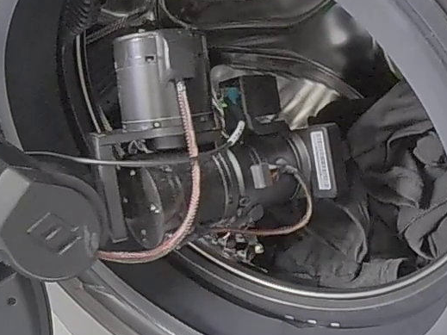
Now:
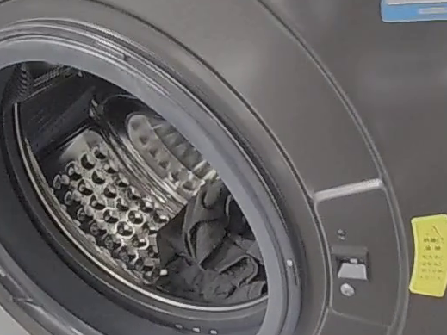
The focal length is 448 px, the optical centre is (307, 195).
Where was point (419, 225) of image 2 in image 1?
out of view
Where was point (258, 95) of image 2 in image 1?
out of view
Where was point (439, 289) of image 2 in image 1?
out of view
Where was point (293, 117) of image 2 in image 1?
out of view
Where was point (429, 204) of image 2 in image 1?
out of view
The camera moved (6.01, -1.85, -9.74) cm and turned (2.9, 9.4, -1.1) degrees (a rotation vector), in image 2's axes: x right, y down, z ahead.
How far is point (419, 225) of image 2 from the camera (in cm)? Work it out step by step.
In image 1: out of view, so can't triangulate
Estimated depth ≈ 22.3 cm
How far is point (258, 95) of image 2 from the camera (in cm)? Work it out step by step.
In image 1: out of view, so can't triangulate
Estimated depth ≈ 21.7 cm
